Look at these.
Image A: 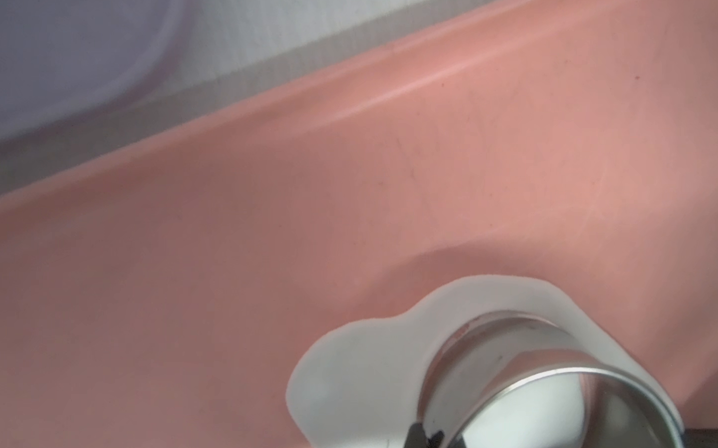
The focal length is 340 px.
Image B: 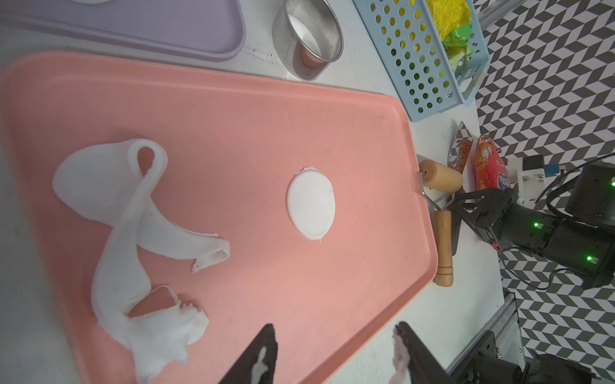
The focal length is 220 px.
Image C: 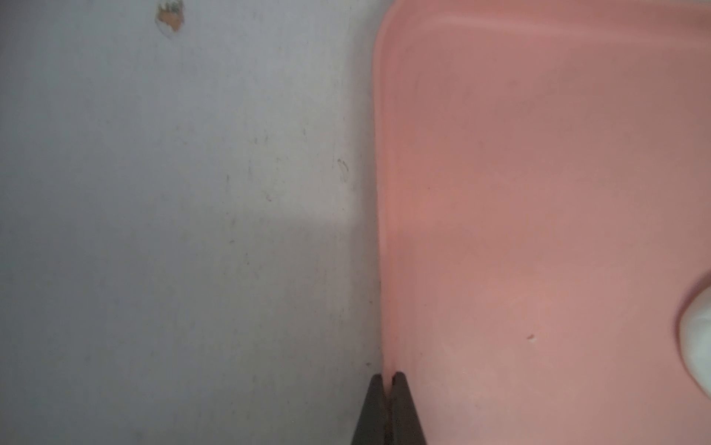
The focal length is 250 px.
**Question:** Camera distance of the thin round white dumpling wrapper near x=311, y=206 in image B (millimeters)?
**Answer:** 235 millimetres.

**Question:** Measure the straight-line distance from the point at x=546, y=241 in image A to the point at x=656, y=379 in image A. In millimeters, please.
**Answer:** 72 millimetres.

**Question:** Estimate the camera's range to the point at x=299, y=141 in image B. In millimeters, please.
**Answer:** 237 millimetres.

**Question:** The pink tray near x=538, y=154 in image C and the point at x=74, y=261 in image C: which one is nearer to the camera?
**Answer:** The point at x=74, y=261 in image C.

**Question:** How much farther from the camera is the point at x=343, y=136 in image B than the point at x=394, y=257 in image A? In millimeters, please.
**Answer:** 175 millimetres.

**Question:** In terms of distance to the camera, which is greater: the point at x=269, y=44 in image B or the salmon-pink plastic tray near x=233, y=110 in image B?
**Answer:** The point at x=269, y=44 in image B.

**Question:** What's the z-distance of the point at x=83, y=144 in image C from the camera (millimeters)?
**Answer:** 89 millimetres.

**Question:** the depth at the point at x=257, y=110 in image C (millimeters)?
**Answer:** 97 millimetres.

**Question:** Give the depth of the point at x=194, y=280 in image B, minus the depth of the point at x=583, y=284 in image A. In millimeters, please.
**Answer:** 54 millimetres.

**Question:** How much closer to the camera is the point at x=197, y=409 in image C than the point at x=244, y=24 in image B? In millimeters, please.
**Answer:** 108 millimetres.

